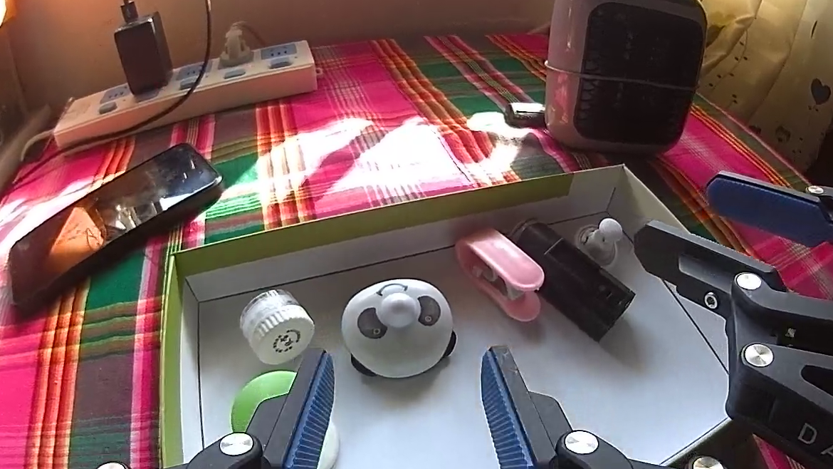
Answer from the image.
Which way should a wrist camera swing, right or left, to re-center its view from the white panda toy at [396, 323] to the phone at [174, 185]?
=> left
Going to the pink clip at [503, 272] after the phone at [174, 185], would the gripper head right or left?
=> right
